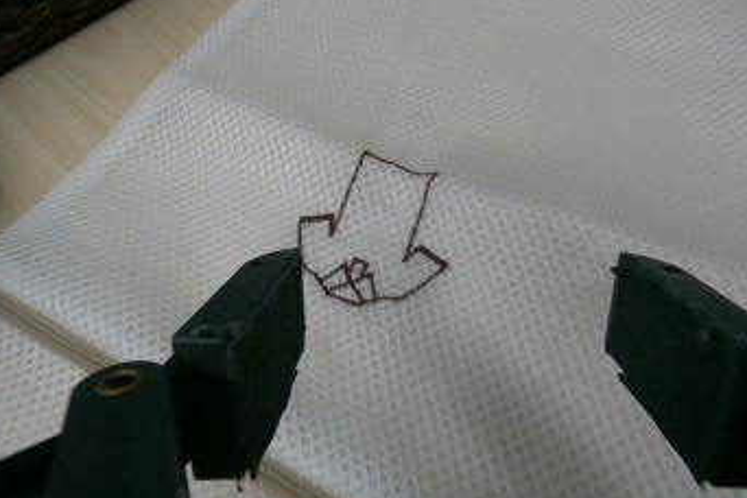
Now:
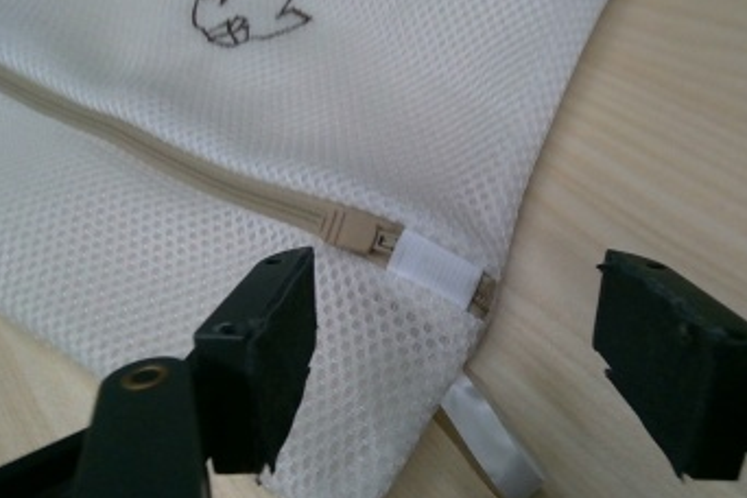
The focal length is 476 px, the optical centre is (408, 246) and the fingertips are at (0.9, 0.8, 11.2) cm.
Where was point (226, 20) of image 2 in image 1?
[342, 262]
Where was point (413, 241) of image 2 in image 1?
out of view
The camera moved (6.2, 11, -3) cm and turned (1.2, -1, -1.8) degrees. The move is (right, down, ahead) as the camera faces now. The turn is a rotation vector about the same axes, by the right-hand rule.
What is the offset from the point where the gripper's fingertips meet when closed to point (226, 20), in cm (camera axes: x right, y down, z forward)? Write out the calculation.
Match in image 1: (342, 262)
Lens distortion: small
With the camera's turn undone = (342, 262) rotated by (-1.2, 1, 1.8) degrees = (350, 270)
Disparity in y = 270 − 20 = 250 px
Pixels from centre = 270 − 246 = 24 px
Depth = (focal length × move down − pixels from centre × move ahead) / disparity = (476 × 11 − 24 × (-3)) / 250 = (5236 − (-72)) / 250 = 5308 / 250 = 21.2 cm
Right of the camera = (x − centre x) × depth / focal length = (226 − 408) × 21.2 / 476 = -8.1 cm
Down from the camera = (y − centre y) × depth / focal length = (20 − 246) × 21.2 / 476 = -10.1 cm
From the fingertips = (right, down, depth) − fingertips = (-8.1, -10.1, 21.2) − (0.9, 0.8, 11.2) = (-9.0, -10.9, 10.0) cm
Between the fingers? no
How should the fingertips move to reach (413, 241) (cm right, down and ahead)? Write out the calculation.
Match in image 1: out of view, so can't triangulate
Estimated depth ≈ 12.3 cm
Right of the camera = (x − centre x) × depth / focal length = (413 − 408) × 12.3 / 476 = 0.1 cm
Down from the camera = (y − centre y) × depth / focal length = (241 − 246) × 12.3 / 476 = -0.1 cm
From the fingertips = (right, down, depth) − fingertips = (0.1, -0.1, 12.3) − (0.9, 0.8, 11.2) = (-0.8, -0.9, 1.1) cm
Between the fingers? maybe
